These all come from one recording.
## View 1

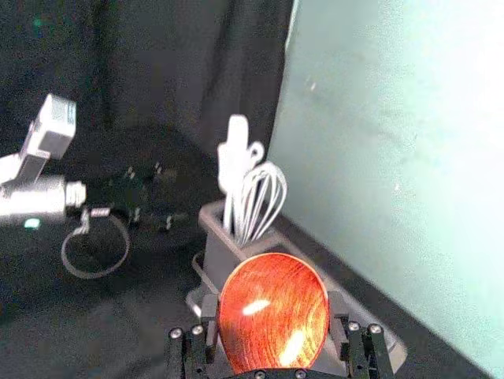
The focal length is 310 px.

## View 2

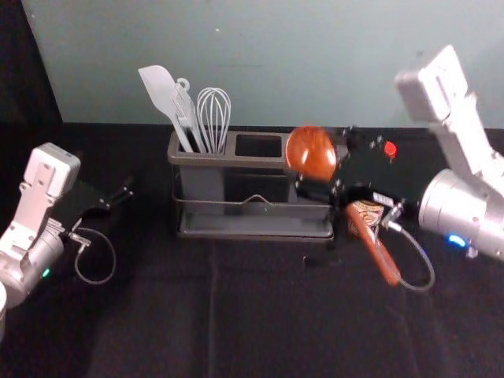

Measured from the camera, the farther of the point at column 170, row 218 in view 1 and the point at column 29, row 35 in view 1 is the point at column 29, row 35 in view 1.
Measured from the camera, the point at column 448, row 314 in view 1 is 75.0 cm away.
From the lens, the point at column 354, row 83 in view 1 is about 77.4 cm away.
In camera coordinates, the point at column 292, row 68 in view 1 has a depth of 89.9 cm.
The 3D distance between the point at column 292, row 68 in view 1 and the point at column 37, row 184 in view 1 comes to 73.9 cm.
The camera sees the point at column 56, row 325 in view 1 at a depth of 37.6 cm.
